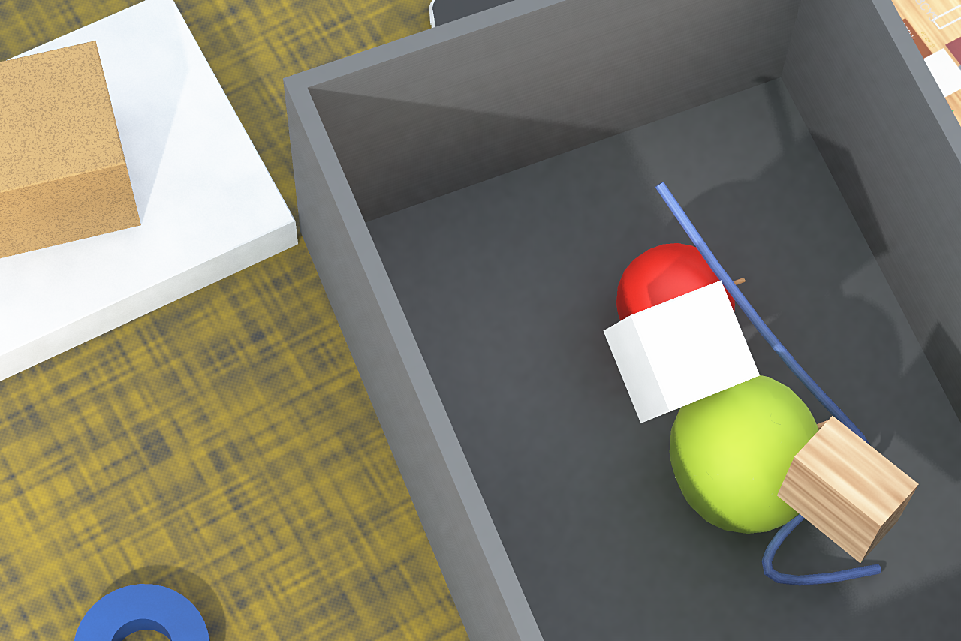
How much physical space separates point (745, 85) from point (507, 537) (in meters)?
0.30

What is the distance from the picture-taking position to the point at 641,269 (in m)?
1.26

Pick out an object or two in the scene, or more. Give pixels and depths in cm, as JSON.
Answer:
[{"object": "cube", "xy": [681, 351], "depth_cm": 116.1}]

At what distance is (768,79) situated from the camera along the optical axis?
1.37m

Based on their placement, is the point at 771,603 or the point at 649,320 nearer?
the point at 649,320

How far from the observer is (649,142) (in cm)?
135.8

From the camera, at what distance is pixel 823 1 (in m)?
1.27

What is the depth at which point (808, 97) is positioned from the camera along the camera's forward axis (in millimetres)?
1344

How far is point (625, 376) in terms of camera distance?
119.9 cm

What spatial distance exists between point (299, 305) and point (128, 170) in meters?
0.12

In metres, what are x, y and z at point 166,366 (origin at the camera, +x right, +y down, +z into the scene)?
(-0.170, 0.025, 1.299)

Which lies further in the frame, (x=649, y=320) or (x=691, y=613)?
(x=691, y=613)

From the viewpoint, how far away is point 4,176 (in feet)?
4.03

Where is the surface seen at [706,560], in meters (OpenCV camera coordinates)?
(0.118, 0.126, 1.256)

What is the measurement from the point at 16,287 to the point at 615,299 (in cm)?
32.5

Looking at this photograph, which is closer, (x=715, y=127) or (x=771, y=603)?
(x=771, y=603)

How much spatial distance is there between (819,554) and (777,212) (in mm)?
201

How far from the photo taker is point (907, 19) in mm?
2179
